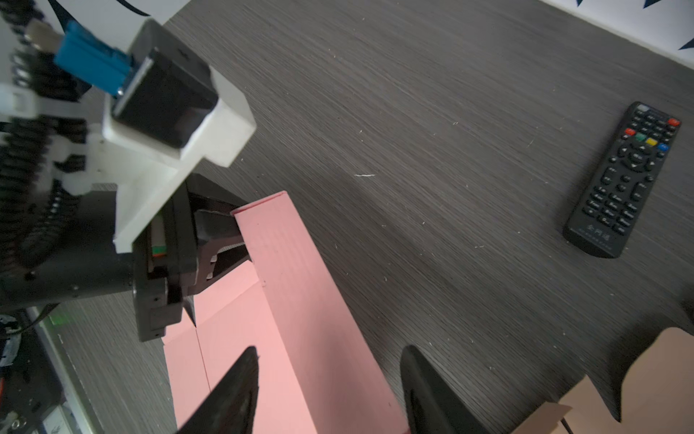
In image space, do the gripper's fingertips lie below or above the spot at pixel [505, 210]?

below

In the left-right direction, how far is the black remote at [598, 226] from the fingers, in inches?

9.7 in to the right

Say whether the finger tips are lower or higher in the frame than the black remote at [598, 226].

lower

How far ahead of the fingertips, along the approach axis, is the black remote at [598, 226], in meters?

0.130 m

